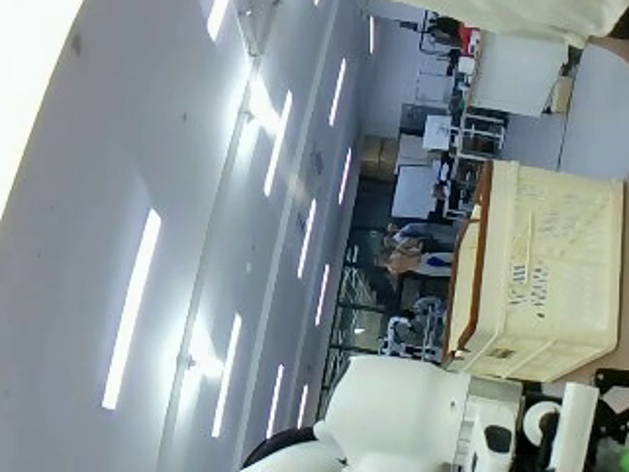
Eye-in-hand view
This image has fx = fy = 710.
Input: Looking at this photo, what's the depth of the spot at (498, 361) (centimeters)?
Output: Approximately 105.9 cm.
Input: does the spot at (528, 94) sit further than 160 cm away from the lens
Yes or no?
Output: Yes.
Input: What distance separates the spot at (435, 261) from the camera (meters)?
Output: Approximately 4.956 m.
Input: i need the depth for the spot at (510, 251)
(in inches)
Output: Approximately 35.6 in.
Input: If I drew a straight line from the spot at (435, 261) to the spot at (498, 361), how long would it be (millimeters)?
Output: Approximately 3938 mm.
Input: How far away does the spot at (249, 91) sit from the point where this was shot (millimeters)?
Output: Approximately 4824 mm.
